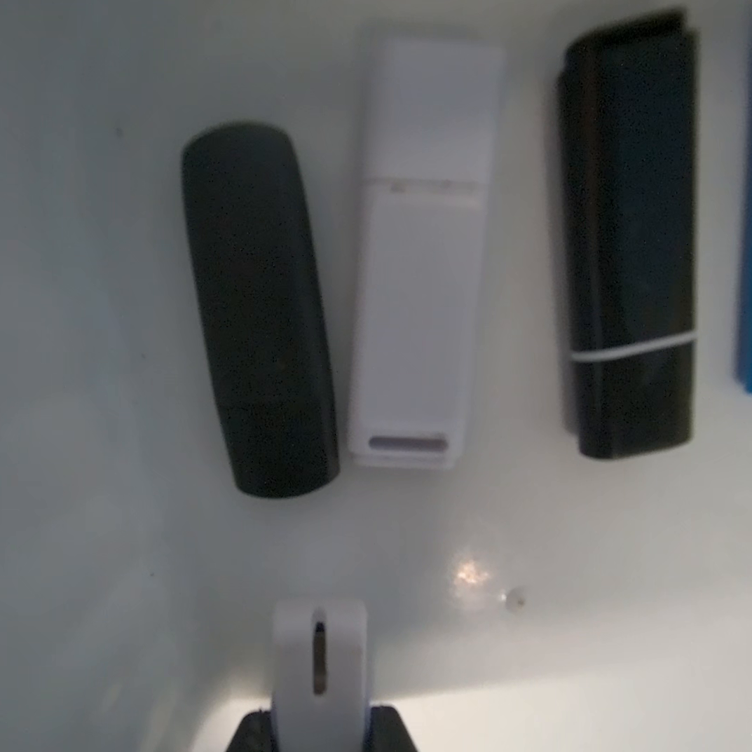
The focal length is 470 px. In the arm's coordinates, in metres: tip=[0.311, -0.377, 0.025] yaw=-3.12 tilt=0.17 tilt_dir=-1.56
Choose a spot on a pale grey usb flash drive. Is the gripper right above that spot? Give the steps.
Pale grey usb flash drive: pixel (317, 669)
Spot straight below the gripper: (326, 697)
Error right in the picture: about -0.001 m
Error up in the picture: about 0.015 m
Picture right, in the arm's axes = (cos(yaw), sin(yaw)) = (cos(-3.12), sin(-3.12)) = (-1.000, -0.022)
Picture up, in the arm's axes = (-sin(yaw), cos(yaw)) = (0.022, -1.000)
Move = error right * picture right + error up * picture up = -0.001 * (-1.000, -0.022) + 0.015 * (0.022, -1.000) = (0.001, -0.015) m
Target = tip + move = (0.311, -0.377) + (0.001, -0.015) = (0.312, -0.392) m
Distance to move = sqrt(0.001^2 + (-0.015)^2) = 0.015 m
Lined up (within 0.02 m)? 0.015 < 0.02, so yes
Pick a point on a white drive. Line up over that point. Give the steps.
White drive: pixel (416, 256)
Spot straight below the gripper: (326, 697)
Error right in the picture: about 0.015 m
Error up in the picture: about 0.079 m
Picture right, in the arm's axes = (cos(yaw), sin(yaw)) = (cos(-3.12), sin(-3.12)) = (-1.000, -0.022)
Picture up, in the arm's axes = (-sin(yaw), cos(yaw)) = (0.022, -1.000)
Move = error right * picture right + error up * picture up = 0.015 * (-1.000, -0.022) + 0.079 * (0.022, -1.000) = (-0.013, -0.079) m
Target = tip + move = (0.311, -0.377) + (-0.013, -0.079) = (0.298, -0.456) m
Distance to move = sqrt((-0.013)^2 + (-0.079)^2) = 0.080 m
Already lined up (within 0.02 m)? 0.080 >= 0.02, so no
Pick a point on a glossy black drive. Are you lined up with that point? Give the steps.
Glossy black drive: pixel (629, 242)
Spot straight below the gripper: (326, 697)
Error right in the picture: about 0.047 m
Error up in the picture: about 0.080 m
Picture right, in the arm's axes = (cos(yaw), sin(yaw)) = (cos(-3.12), sin(-3.12)) = (-1.000, -0.022)
Picture up, in the arm's axes = (-sin(yaw), cos(yaw)) = (0.022, -1.000)
Move = error right * picture right + error up * picture up = 0.047 * (-1.000, -0.022) + 0.080 * (0.022, -1.000) = (-0.045, -0.081) m
Target = tip + move = (0.311, -0.377) + (-0.045, -0.081) = (0.266, -0.458) m
Distance to move = sqrt((-0.045)^2 + (-0.081)^2) = 0.093 m
Lined up (within 0.02 m)? 0.093 >= 0.02, so no
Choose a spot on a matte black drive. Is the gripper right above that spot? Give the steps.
Matte black drive: pixel (258, 312)
Spot straight below the gripper: (326, 697)
Error right in the picture: about -0.009 m
Error up in the picture: about 0.071 m
Picture right, in the arm's axes = (cos(yaw), sin(yaw)) = (cos(-3.12), sin(-3.12)) = (-1.000, -0.022)
Picture up, in the arm's axes = (-sin(yaw), cos(yaw)) = (0.022, -1.000)
Move = error right * picture right + error up * picture up = -0.009 * (-1.000, -0.022) + 0.071 * (0.022, -1.000) = (0.011, -0.071) m
Target = tip + move = (0.311, -0.377) + (0.011, -0.071) = (0.322, -0.448) m
Distance to move = sqrt(0.011^2 + (-0.071)^2) = 0.072 m
Lined up (within 0.02 m)? 0.072 >= 0.02, so no
